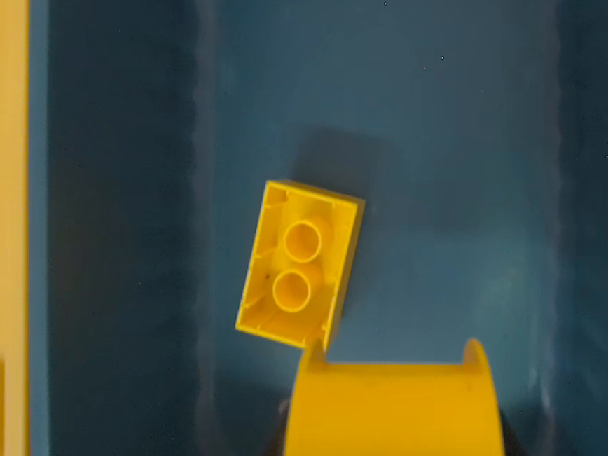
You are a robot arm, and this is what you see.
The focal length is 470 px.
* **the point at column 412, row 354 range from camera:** 18.0 cm
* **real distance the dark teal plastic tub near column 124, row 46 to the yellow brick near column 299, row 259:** 8.3 cm
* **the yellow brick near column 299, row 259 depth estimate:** 16.3 cm
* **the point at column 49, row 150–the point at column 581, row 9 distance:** 16.4 cm
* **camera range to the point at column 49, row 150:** 13.4 cm
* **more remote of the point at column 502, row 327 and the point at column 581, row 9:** the point at column 502, row 327
